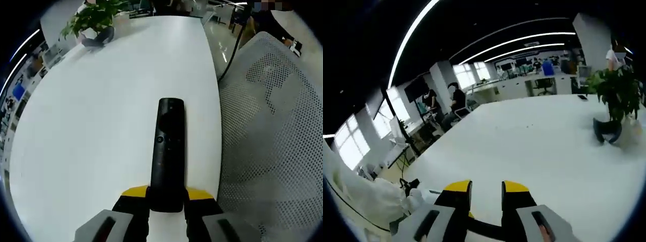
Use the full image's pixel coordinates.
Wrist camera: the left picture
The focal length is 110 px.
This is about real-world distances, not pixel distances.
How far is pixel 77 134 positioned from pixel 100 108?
66 mm

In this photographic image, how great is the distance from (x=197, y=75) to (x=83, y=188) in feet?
0.965

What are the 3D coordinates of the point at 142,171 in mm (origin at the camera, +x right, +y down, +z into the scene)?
(-25, 65, 132)

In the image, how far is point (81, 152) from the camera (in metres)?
0.149

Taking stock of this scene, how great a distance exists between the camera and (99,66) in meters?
0.270

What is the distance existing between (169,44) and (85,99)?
29.2cm

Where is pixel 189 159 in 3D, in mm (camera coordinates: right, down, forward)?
(36, 50, 136)

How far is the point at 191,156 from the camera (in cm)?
13.8

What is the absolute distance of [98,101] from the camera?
0.197 m

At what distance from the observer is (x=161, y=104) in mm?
153

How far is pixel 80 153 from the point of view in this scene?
0.148 m

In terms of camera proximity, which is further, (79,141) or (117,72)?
(117,72)

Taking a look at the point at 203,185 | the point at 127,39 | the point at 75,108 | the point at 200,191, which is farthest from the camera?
the point at 127,39

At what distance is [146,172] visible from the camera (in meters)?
0.131

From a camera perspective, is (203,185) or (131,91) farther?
(131,91)

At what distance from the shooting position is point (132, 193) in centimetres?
7.8

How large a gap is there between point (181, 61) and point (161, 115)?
175 mm
